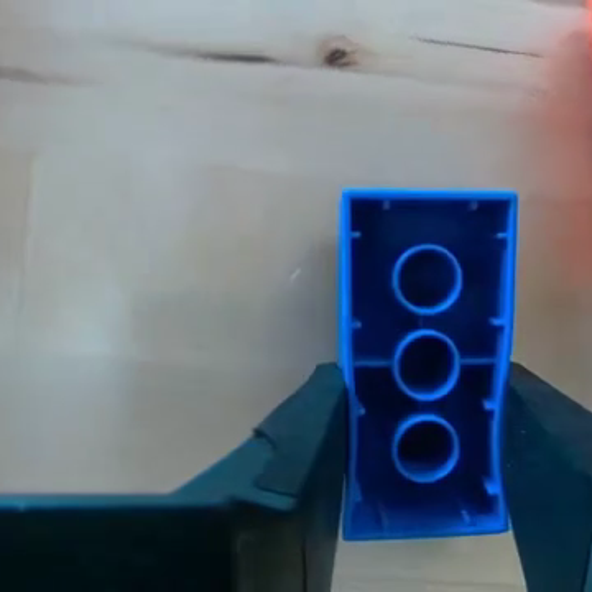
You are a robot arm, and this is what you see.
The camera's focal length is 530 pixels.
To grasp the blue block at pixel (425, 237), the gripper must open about 3.1 cm.
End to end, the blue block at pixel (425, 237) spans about 6.4 cm.
